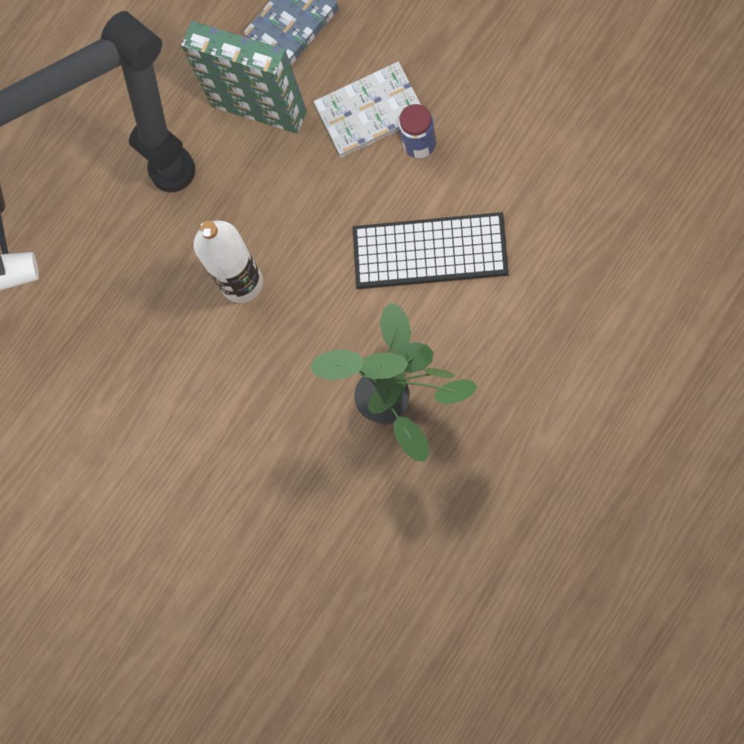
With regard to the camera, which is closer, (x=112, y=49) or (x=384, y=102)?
(x=112, y=49)

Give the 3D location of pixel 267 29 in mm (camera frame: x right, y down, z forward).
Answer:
(-218, -714, 2927)

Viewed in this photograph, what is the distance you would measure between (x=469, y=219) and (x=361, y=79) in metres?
0.38

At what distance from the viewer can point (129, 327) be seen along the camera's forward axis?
2.83 m

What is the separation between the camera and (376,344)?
276.3cm

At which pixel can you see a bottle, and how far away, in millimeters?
(228,260), 2587 millimeters

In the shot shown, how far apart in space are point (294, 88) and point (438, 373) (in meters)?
0.68

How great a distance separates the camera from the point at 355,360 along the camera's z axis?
7.994ft

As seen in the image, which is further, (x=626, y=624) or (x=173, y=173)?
(x=173, y=173)

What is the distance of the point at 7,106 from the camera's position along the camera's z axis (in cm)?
247.5

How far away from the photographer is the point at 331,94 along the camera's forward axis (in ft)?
9.47

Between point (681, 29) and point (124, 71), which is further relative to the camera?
point (681, 29)

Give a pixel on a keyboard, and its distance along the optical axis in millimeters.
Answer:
[430, 251], 2781 millimeters

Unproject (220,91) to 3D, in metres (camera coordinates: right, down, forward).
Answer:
(-0.304, -0.563, 2.823)

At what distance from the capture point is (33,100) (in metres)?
2.47

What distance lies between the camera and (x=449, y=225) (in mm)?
2790

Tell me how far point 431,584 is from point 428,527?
0.11 metres

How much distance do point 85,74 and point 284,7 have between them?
628 mm

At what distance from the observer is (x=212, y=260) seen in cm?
258.0
